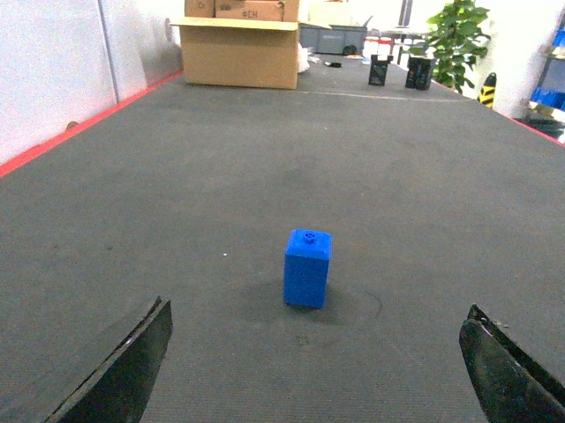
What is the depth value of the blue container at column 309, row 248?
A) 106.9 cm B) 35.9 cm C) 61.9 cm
B) 35.9 cm
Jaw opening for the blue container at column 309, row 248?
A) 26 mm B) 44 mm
B) 44 mm
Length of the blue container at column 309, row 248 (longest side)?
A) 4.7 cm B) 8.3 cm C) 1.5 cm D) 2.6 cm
B) 8.3 cm
